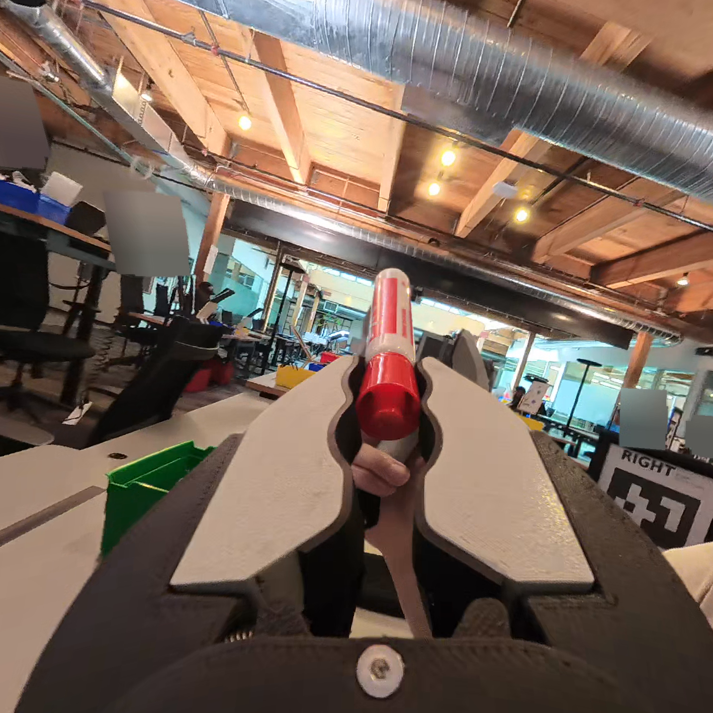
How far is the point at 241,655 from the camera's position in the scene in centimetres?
4.9

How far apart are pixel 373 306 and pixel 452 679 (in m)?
0.134

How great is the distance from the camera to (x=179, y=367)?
4.274 ft

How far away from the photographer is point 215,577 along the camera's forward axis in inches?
2.48

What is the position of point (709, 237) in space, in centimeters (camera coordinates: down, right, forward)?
(-129.8, 393.8, 423.6)

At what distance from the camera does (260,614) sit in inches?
2.28

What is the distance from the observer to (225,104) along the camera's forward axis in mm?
5450

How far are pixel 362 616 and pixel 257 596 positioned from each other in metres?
0.534

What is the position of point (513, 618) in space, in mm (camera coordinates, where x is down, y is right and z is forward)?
(41, 25, 58)

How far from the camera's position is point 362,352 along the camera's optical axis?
0.143 metres

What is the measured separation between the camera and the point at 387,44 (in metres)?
2.259

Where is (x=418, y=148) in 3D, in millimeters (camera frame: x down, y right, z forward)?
(-2345, 765, 4824)

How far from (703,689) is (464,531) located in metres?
0.036

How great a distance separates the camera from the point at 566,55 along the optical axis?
2168 millimetres

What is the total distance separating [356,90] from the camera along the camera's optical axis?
419.5 centimetres

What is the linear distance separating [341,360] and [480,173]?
214.41 inches
